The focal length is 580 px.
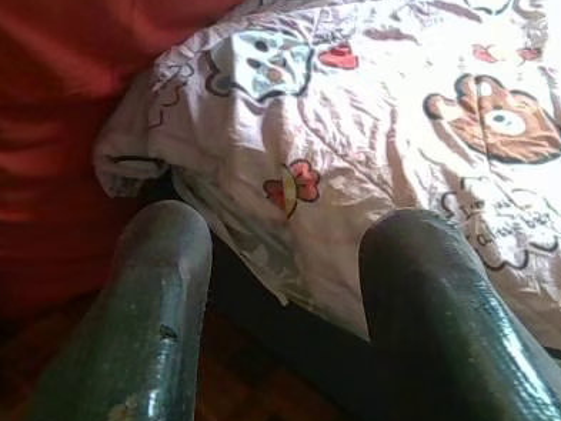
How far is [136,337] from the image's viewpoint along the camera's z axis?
0.210 feet

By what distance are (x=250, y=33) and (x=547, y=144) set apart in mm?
447

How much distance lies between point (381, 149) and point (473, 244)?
168 millimetres

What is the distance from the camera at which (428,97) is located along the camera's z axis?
0.830m

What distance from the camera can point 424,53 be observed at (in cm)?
93.4

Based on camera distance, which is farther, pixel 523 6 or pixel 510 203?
pixel 523 6

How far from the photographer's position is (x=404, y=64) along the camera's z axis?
2.947ft

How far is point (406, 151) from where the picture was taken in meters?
0.713

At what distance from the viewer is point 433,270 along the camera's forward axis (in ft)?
0.257

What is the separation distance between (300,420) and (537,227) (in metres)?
0.477

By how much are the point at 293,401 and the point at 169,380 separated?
0.906 metres

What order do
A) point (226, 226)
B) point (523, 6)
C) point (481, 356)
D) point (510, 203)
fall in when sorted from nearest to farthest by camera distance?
point (481, 356) < point (510, 203) < point (226, 226) < point (523, 6)

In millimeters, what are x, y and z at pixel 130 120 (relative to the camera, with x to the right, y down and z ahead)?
(-237, -142, 891)

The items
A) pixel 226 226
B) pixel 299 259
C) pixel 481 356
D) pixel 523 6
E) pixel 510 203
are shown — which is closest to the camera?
pixel 481 356

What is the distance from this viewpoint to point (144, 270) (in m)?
0.075

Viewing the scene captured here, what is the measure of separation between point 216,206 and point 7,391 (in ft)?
1.525

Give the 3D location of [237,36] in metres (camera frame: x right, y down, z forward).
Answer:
(-0.065, -0.262, 0.859)

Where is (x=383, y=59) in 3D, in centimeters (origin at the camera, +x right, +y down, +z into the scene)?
(15.9, -23.6, 90.5)

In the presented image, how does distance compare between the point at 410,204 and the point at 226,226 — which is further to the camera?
the point at 226,226

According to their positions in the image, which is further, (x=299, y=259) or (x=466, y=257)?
(x=299, y=259)

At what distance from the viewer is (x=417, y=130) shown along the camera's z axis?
2.480 feet

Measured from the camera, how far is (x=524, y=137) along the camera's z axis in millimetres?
770

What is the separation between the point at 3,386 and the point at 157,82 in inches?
21.70
